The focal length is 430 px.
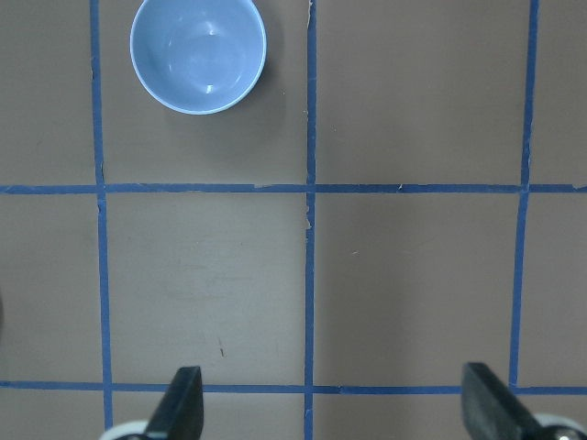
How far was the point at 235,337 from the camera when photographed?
0.522 m

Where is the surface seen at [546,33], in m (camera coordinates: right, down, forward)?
(0.260, -0.197, 0.454)

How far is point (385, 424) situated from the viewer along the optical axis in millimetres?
539

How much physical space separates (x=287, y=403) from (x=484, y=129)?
40.1 cm

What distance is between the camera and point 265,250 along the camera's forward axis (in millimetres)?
503

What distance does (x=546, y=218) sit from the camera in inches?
19.27

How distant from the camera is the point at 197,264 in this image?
1.666ft

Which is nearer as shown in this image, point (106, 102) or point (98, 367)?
point (106, 102)

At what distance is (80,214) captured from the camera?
1.643 ft

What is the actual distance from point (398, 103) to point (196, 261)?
293 mm

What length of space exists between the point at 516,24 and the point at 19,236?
1.995 feet

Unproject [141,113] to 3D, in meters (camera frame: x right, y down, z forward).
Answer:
(-0.179, -0.118, 0.481)

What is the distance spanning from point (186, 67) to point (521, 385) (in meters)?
0.547

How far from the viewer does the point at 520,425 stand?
0.338 feet

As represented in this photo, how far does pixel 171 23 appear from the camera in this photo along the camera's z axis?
0.456 meters

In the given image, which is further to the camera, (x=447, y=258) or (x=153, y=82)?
(x=447, y=258)

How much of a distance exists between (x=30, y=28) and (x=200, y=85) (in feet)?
0.638

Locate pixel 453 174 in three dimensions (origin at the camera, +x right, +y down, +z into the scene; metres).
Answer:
(0.172, -0.050, 0.483)

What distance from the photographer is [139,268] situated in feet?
1.674

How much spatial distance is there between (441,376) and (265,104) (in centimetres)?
38.8
